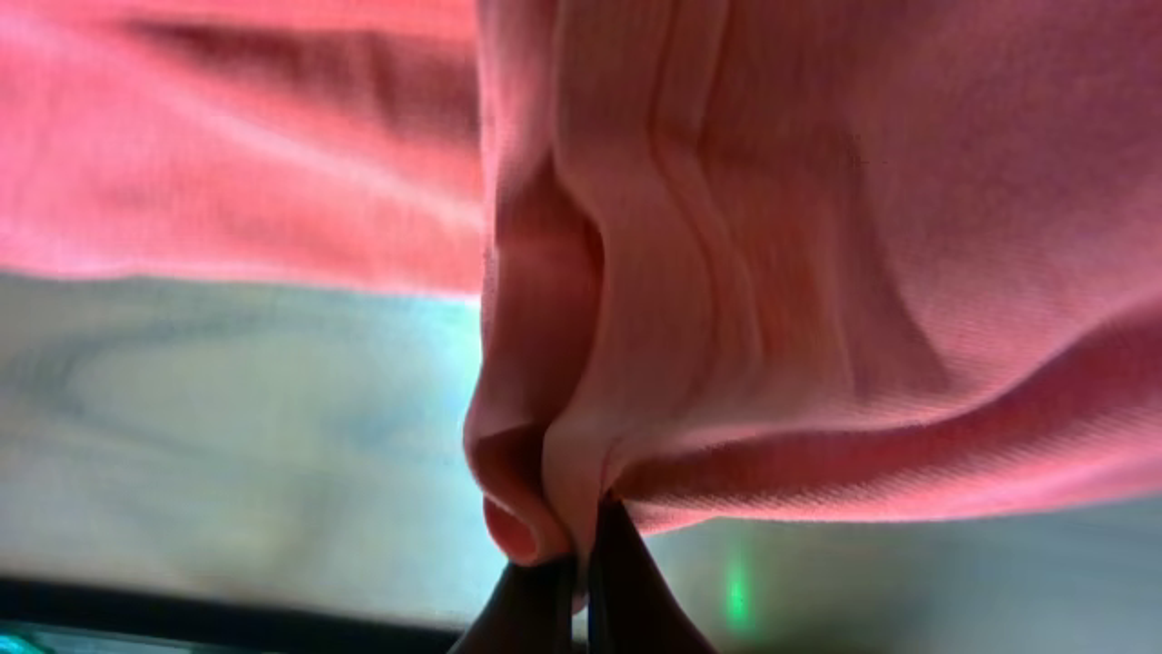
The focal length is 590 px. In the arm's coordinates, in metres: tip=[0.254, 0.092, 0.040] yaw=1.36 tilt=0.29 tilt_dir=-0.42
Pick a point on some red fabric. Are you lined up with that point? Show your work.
Red fabric: at (808, 200)
Going straight down, the gripper lands at: (591, 322)
Error right in the picture ≈ 0.038 m
Error up in the picture ≈ 0.036 m
Picture right, in the arm's axes = (cos(yaw), sin(yaw)) = (cos(1.36), sin(1.36)) = (0.209, 0.978)
Picture up, in the arm's axes = (-sin(yaw), cos(yaw)) = (-0.978, 0.209)
Move = error right * picture right + error up * picture up = 0.038 * (0.209, 0.978) + 0.036 * (-0.978, 0.209) = (-0.027, 0.045) m
New position = tip + move = (0.254, 0.092) + (-0.027, 0.045) = (0.227, 0.137) m
Length of the move = sqrt((-0.027)^2 + 0.045^2) = 0.052 m
Lined up (within 0.02 m)? 0.052 >= 0.02, so no
